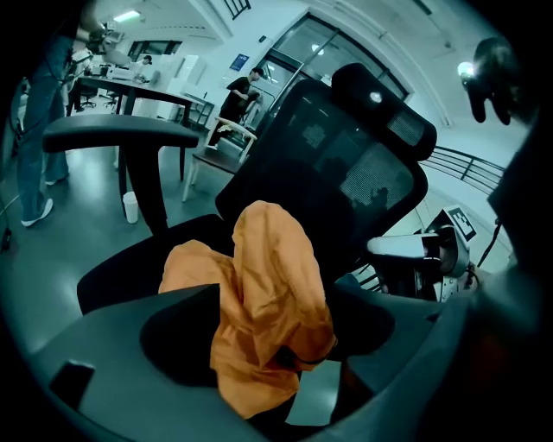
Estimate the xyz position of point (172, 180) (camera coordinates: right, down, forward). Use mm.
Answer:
(-980, -387, 1017)

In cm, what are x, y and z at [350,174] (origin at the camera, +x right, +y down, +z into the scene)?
(20.7, -13.2, 32.8)

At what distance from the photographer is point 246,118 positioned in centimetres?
245.0

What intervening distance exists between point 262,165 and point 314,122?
197 millimetres

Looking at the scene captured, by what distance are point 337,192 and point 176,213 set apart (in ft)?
3.416

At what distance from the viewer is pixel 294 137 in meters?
0.323

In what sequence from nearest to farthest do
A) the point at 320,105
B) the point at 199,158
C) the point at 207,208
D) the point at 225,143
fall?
the point at 320,105 → the point at 199,158 → the point at 207,208 → the point at 225,143

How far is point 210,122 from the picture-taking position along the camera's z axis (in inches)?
98.02

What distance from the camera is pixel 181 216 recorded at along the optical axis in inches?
33.65

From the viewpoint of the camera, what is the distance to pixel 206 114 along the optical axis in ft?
7.595

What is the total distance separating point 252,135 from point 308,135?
3.004ft

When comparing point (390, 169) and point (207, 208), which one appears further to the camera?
point (207, 208)

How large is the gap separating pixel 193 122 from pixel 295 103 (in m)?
3.461

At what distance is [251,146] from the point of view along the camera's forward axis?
1.088 metres

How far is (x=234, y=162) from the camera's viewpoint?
1034mm

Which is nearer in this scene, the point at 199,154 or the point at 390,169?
the point at 390,169

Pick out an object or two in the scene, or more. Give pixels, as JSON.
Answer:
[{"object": "white cup", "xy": [130, 206]}, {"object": "bag", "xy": [268, 294]}]

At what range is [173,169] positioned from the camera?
3.668ft
